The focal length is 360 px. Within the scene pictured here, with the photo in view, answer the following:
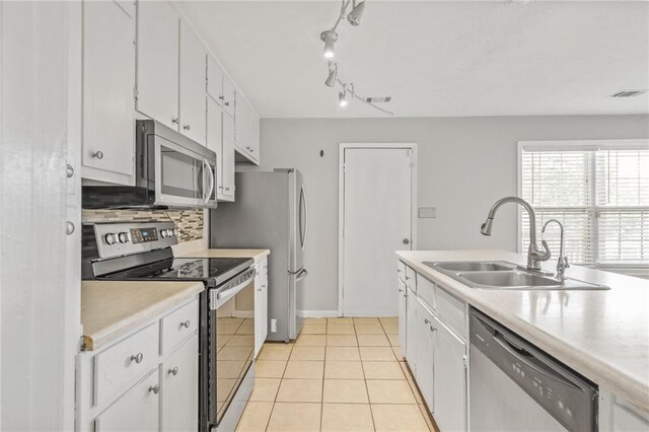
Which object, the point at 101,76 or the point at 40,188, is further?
the point at 101,76

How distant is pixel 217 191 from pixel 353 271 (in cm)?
214

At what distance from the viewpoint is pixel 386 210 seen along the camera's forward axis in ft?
13.9

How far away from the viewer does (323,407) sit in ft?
7.38

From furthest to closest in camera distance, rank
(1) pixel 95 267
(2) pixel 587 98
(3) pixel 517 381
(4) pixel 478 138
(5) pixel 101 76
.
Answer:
(4) pixel 478 138 → (2) pixel 587 98 → (1) pixel 95 267 → (5) pixel 101 76 → (3) pixel 517 381

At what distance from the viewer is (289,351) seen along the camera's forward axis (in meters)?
3.17

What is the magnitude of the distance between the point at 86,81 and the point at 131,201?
568mm

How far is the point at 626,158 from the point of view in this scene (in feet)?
13.8

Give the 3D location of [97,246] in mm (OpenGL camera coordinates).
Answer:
(-1072, -146, -1689)

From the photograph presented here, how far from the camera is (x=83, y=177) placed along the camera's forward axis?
51.9 inches

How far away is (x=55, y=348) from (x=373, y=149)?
3.95 meters

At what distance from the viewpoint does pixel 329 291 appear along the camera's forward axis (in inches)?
167

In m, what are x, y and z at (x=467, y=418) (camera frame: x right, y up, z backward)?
(0.58, -0.82, -1.45)

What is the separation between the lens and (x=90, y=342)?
0.86m

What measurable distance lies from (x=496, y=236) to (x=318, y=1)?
11.2 ft

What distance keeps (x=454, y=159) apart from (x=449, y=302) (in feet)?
9.86

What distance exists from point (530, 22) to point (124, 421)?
9.21 ft

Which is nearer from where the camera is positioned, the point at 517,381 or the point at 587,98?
the point at 517,381

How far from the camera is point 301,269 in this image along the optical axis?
3.68m

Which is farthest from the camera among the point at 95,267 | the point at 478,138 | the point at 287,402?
the point at 478,138

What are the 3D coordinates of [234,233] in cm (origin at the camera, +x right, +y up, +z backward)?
(-83, -16, -330)

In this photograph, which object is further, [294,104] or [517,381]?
[294,104]

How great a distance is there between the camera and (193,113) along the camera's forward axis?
2.22m
